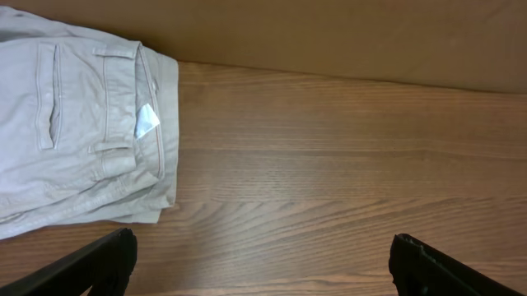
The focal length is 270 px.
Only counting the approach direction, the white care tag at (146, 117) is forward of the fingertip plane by 30.2 centimeters.
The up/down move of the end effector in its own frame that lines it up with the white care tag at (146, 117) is 6.0 centimeters down.
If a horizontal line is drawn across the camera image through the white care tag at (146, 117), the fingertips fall below it.
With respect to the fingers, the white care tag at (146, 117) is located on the left.
